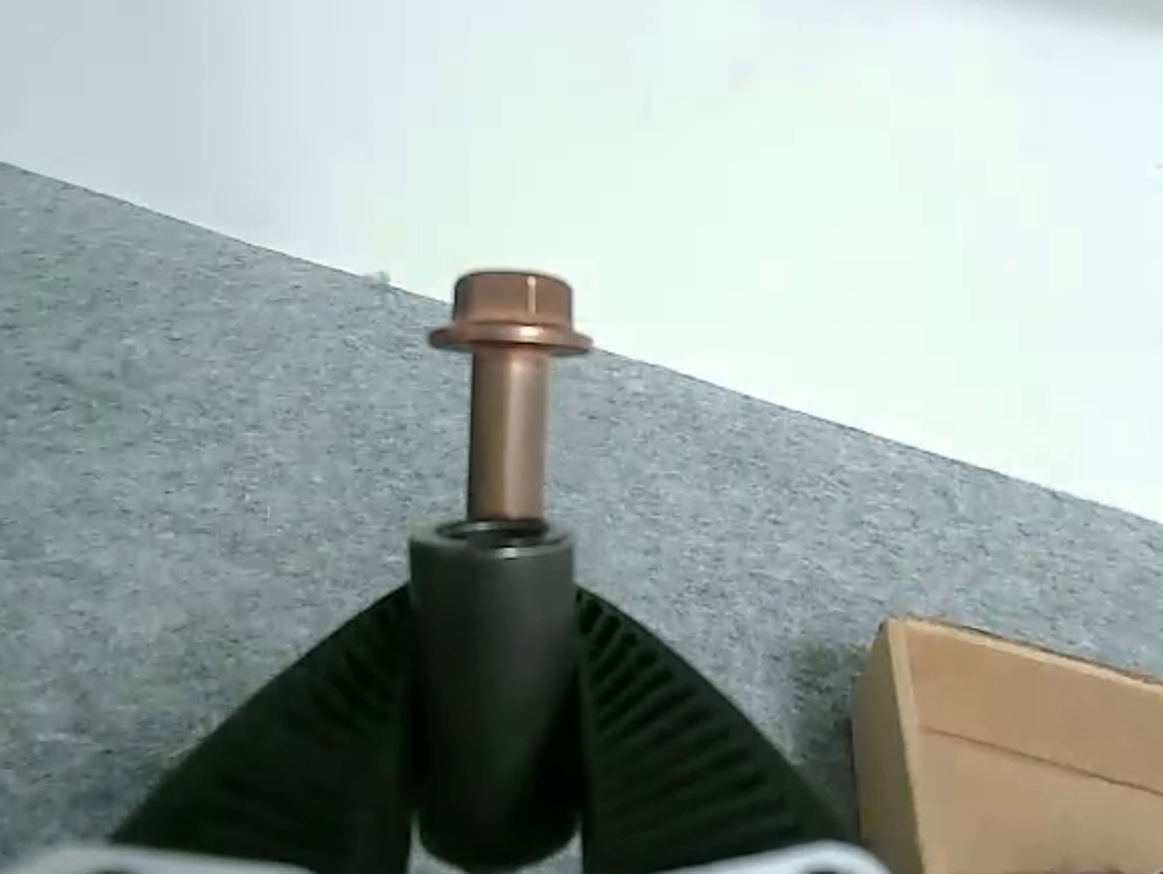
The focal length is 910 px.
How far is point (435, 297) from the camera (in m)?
0.494
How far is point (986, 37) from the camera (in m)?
0.372
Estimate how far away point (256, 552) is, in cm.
30.3
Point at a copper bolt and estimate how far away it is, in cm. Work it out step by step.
Position in the image: (510, 317)
Endpoints: (510, 272), (510, 518)
Size in pixels = 518 − 272 = 246 px
Actual size ≈ 3.1 cm
Distance from the camera = focal length × actual size ÷ size in pixels = 910 × 3.1 ÷ 246 = 11.5 cm
